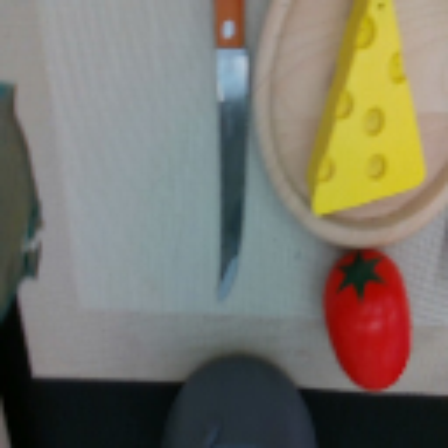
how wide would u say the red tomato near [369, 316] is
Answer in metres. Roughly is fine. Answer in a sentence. To fit around the red tomato near [369, 316], the fingers should spread 0.05 m.
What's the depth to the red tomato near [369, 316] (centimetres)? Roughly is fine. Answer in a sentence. Along the camera's viewing axis, the red tomato near [369, 316] is 25 cm out.
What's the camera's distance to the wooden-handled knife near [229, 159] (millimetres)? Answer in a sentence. The z-distance from the camera to the wooden-handled knife near [229, 159] is 253 mm.
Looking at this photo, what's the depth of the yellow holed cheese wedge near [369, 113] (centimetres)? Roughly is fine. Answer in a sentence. Measured from the camera, the yellow holed cheese wedge near [369, 113] is 22 cm away.
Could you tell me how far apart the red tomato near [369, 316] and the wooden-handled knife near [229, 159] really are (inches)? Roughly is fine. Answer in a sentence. The distance separating the red tomato near [369, 316] and the wooden-handled knife near [229, 159] is roughly 4 in.
